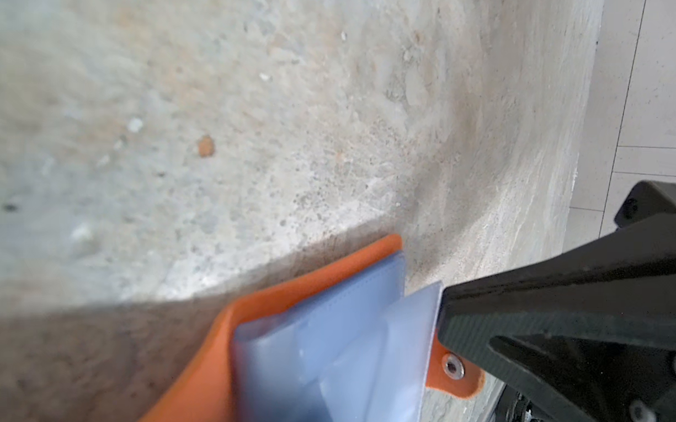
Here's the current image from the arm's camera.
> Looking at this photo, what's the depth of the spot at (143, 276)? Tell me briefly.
Maybe 2.5 in.
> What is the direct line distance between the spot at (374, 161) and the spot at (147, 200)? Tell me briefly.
approx 2.7 in
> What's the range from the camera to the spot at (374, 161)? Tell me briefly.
That's 4.5 in.
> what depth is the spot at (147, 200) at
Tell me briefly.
It's roughly 2.5 in from the lens.
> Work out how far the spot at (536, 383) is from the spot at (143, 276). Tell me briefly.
It's about 4.4 in.
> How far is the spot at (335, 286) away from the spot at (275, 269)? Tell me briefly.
roughly 0.8 in
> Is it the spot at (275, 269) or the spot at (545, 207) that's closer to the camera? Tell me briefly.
Closer: the spot at (275, 269)
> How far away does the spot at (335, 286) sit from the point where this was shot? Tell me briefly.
Depth: 3.9 in.
